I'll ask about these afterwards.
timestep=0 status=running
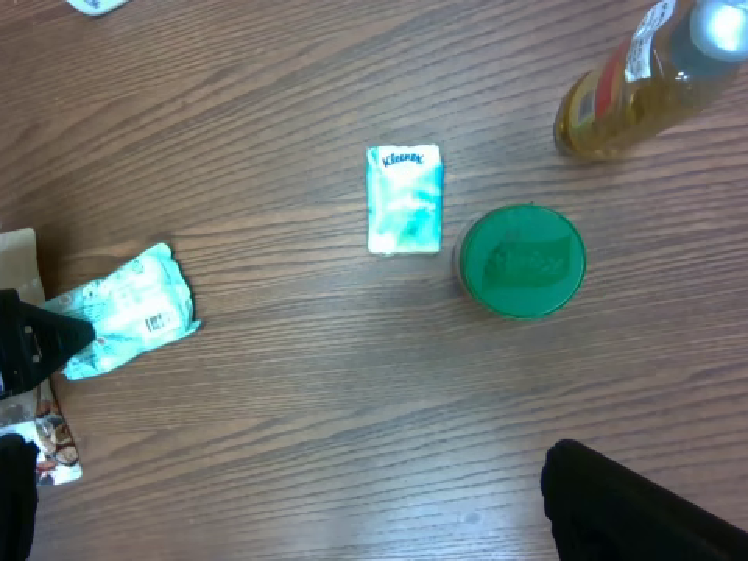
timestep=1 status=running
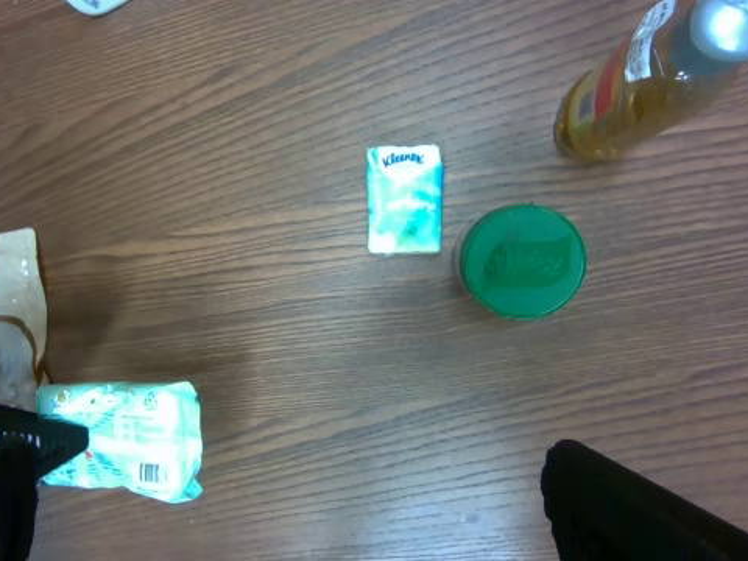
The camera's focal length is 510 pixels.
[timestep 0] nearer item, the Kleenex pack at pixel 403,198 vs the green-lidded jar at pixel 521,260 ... the green-lidded jar
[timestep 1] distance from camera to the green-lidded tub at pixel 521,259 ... 28 centimeters
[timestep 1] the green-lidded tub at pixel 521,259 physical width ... 7 centimeters
